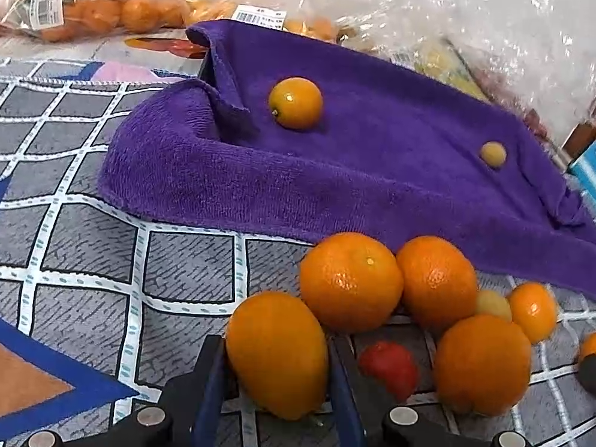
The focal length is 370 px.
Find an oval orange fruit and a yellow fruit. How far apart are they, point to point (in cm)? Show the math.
Oval orange fruit: pixel (483, 357), depth ≈ 11.4 cm
Yellow fruit: pixel (276, 349), depth ≈ 10.2 cm
Offset across the image ≈ 7.5 cm
Depth offset = 11.4 - 10.2 = 1.2 cm
Distance = √(offset across the image² + depth offset²) = √(7.5² + 1.2²) = 7.6 cm
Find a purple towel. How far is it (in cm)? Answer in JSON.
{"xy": [390, 165], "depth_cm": 23.2}
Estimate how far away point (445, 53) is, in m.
0.337
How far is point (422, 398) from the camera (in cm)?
13.2
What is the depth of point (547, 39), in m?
0.262
